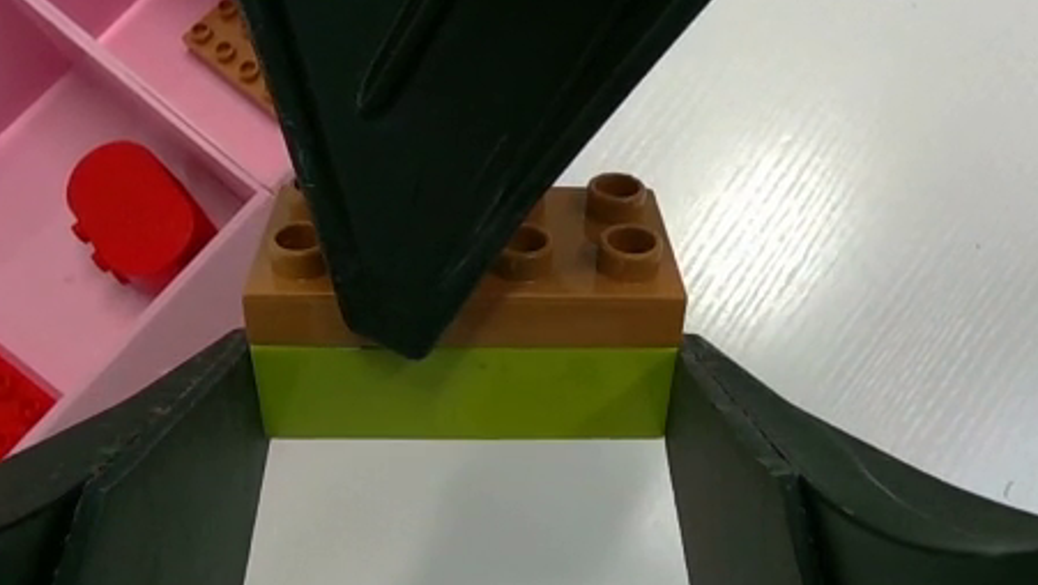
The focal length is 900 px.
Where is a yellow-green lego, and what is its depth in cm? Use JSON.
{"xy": [318, 390], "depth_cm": 13.6}
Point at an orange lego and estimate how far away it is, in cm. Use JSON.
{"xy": [583, 277], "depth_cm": 13.4}
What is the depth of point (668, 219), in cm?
36.6
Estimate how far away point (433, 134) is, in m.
0.115
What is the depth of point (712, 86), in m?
0.386
